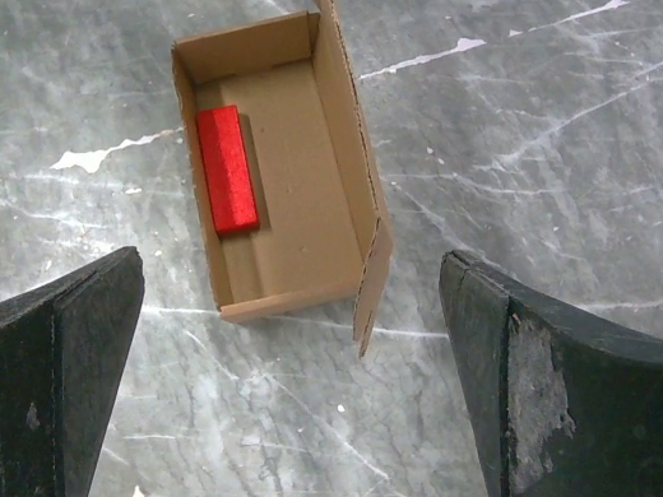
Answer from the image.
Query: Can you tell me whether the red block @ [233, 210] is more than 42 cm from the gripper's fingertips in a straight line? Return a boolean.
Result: false
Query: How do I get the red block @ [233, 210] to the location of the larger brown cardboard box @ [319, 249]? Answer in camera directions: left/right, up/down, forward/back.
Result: right: 5.5 cm, down: 2.5 cm and forward: 0.6 cm
